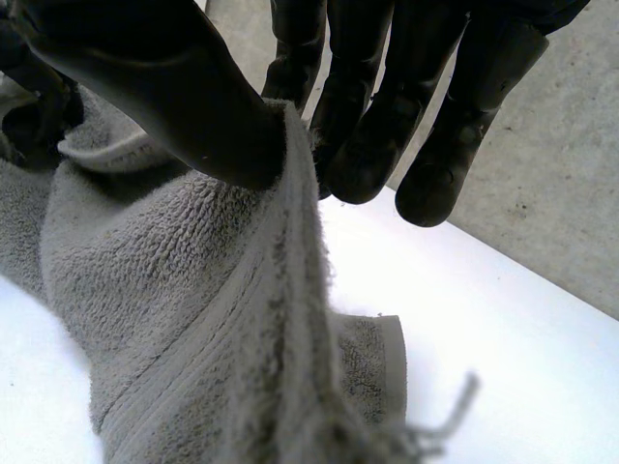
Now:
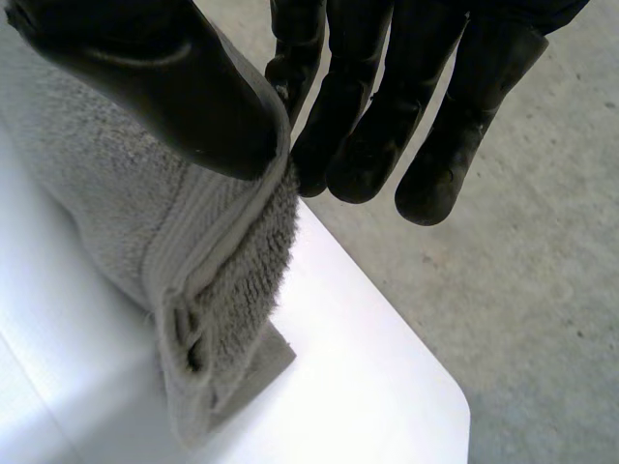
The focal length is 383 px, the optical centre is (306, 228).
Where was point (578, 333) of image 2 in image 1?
out of view
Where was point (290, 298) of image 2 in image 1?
[543, 371]
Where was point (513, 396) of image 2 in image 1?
out of view
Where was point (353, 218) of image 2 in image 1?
[556, 243]
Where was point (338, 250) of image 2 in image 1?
[551, 287]
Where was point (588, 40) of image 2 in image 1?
out of view
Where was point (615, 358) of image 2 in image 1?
out of view
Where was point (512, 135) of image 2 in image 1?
out of view
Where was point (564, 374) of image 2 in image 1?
out of view
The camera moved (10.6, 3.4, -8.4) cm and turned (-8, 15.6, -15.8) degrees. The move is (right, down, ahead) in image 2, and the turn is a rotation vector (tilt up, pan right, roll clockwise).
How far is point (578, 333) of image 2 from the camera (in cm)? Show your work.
Match in image 1: out of view, so can't triangulate
Estimated depth: about 58.0 cm
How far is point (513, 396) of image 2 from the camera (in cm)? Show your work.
Match in image 1: out of view, so can't triangulate
Estimated depth: about 63.8 cm
